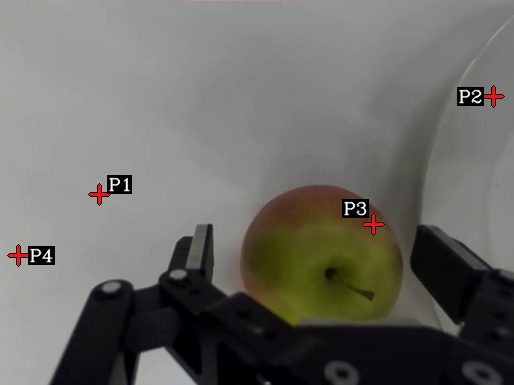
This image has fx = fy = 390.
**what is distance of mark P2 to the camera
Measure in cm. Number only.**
20.2

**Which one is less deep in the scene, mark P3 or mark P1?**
mark P3

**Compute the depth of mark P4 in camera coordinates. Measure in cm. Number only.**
20.4

